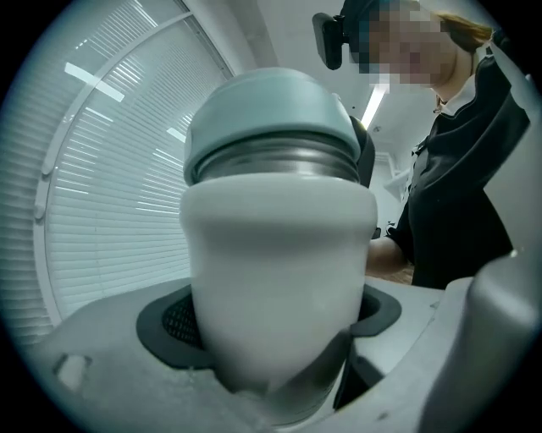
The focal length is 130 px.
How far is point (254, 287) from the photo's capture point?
62 millimetres

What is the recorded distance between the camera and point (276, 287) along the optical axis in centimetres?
6.1

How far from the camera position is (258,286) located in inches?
2.44

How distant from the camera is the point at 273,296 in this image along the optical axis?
6.1 cm

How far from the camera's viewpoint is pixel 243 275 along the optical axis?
63 mm

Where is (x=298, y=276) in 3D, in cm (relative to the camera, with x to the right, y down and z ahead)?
(1.3, 3.1, 6.1)

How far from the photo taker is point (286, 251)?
0.060 metres

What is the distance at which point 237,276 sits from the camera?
0.209ft

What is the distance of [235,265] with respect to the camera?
0.064 meters

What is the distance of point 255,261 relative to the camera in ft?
0.203
